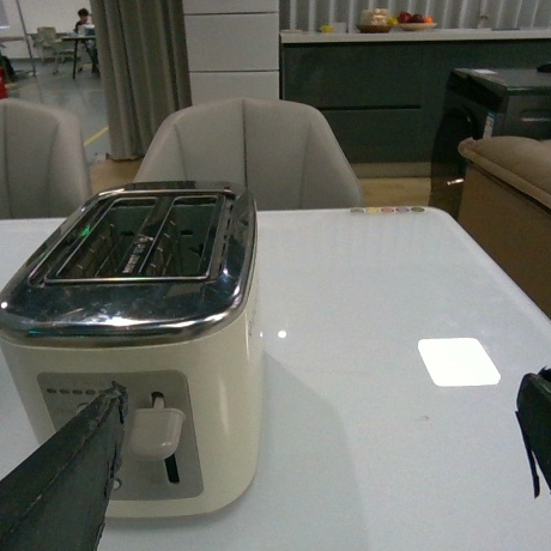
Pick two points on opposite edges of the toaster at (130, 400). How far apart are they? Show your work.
Physical size ~ 26.9 cm
Opposite edges: (120, 188), (136, 516)
Size in the image = sqrt((136 - 120)**2 + (516 - 188)**2) = 328 px
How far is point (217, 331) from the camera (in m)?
0.260
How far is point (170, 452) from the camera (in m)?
0.244
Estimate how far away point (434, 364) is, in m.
0.503
